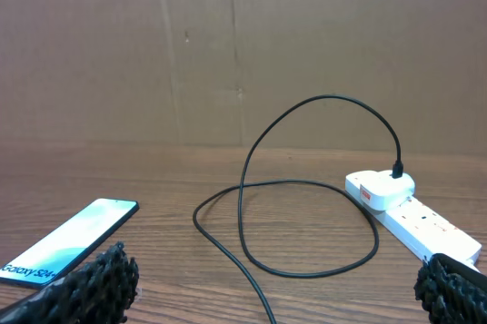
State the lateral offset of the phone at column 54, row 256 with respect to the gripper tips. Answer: 274 mm left
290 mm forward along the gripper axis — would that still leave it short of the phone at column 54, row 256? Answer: no
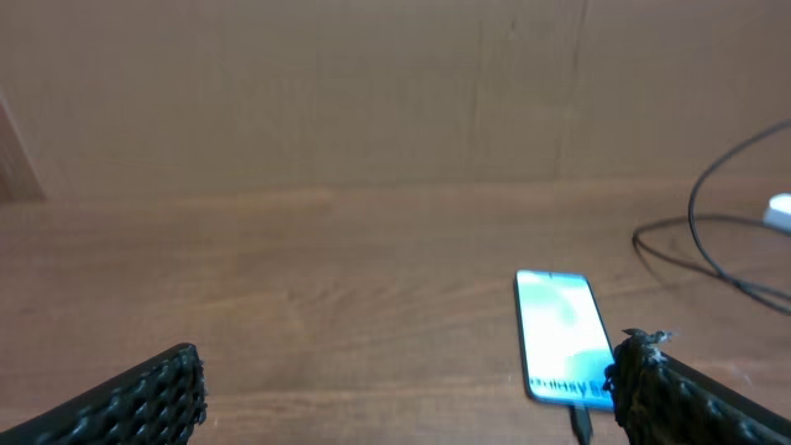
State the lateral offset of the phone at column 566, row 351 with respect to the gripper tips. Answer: 146 mm right
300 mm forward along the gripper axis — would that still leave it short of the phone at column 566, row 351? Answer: no
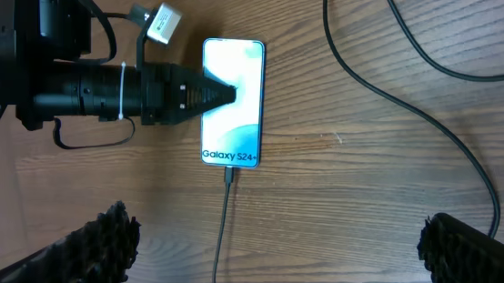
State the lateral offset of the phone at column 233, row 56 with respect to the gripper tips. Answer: 69 mm left
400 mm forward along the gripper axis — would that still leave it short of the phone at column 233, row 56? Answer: no
